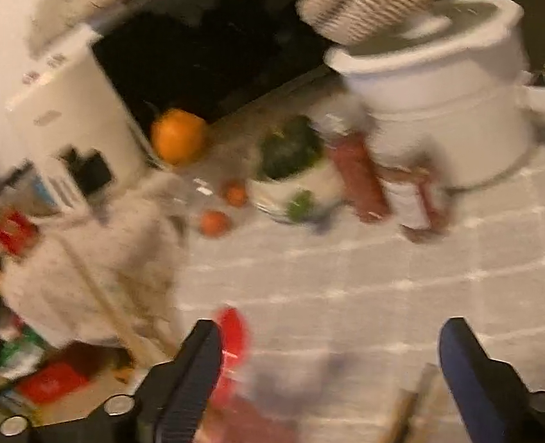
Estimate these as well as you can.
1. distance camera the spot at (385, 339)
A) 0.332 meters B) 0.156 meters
A
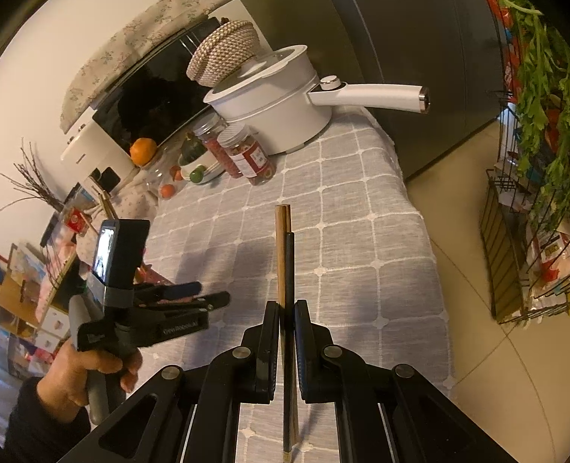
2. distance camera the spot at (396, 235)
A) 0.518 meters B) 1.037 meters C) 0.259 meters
C
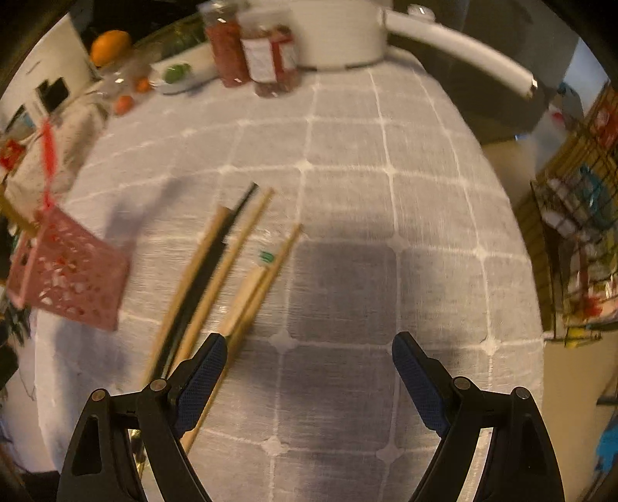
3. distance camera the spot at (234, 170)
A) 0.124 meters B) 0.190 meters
B
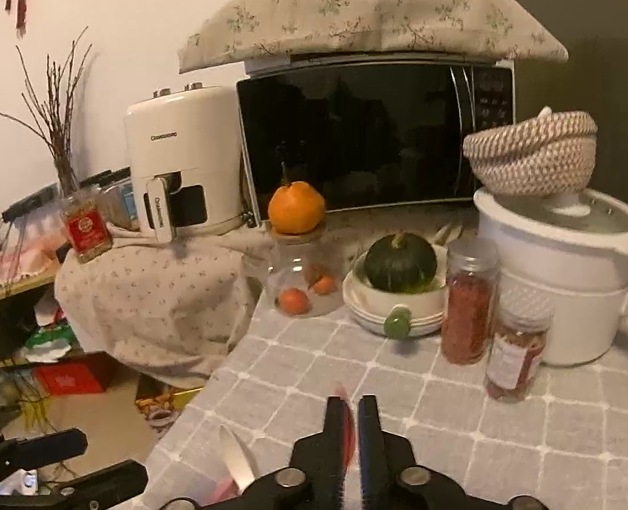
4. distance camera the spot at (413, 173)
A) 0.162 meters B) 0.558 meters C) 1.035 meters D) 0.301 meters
B
